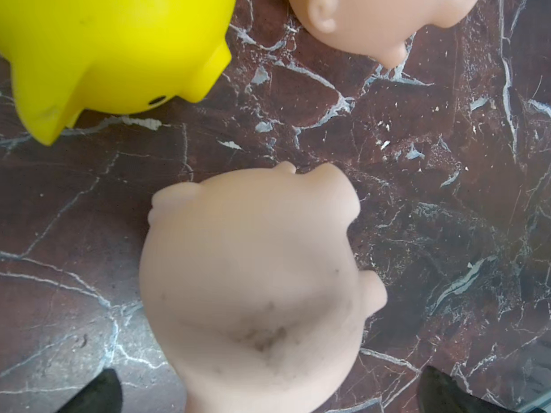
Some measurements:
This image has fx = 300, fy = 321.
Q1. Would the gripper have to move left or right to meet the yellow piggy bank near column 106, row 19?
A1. Should be left.

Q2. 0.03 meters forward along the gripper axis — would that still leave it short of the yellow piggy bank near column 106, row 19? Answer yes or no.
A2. yes

